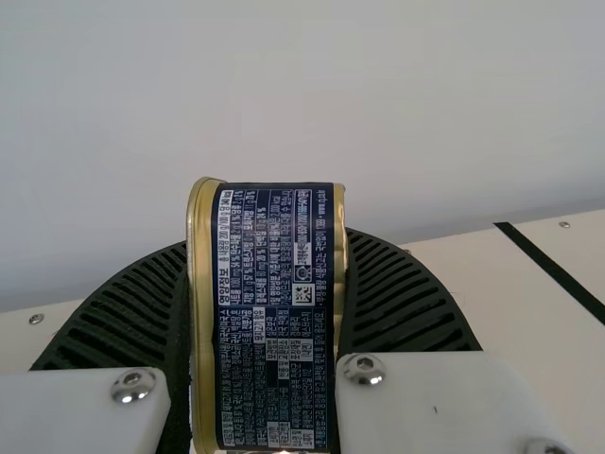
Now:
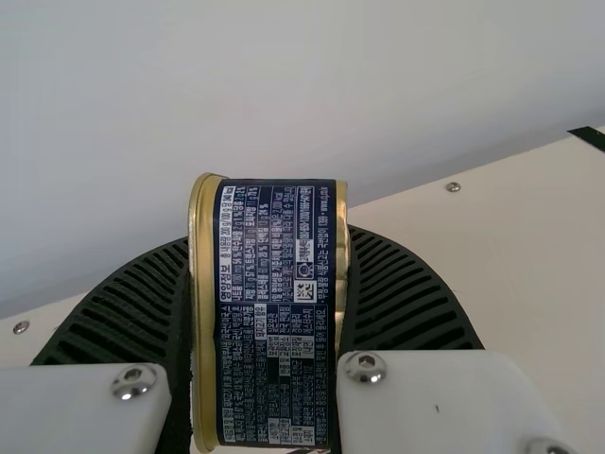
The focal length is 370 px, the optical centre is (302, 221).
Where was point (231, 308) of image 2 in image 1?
moved
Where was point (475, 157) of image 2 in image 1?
[426, 228]
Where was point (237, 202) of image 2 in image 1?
moved
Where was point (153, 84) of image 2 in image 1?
[199, 138]
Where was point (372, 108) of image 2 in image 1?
[355, 180]
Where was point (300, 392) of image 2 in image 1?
moved
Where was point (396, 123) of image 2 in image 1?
[371, 194]
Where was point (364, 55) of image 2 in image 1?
[355, 143]
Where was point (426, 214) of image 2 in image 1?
hidden
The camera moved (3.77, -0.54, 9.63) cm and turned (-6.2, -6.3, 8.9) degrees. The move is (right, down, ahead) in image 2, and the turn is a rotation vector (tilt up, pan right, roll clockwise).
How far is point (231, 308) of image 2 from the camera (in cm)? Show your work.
In image 1: it moved, so can't triangulate
Depth ≈ 10.6 cm
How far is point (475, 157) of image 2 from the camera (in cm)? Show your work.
In image 1: (426, 228)
Lens distortion: small
Corrected for the turn = (426, 228) rotated by (6.2, 6.3, -8.9) degrees = (470, 164)
Parallax in y = 164 - 157 = 7 px, too small to triangulate
Depth ≈ 43.9 cm
